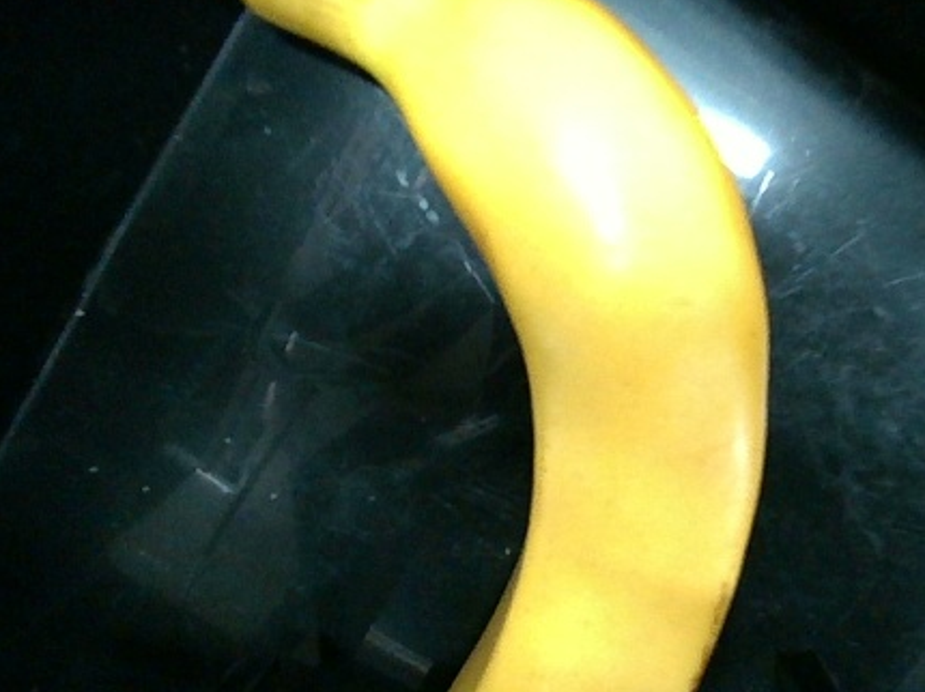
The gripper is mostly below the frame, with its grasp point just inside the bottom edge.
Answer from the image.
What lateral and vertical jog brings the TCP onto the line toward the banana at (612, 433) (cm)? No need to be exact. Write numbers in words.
Right by one centimetre and up by six centimetres
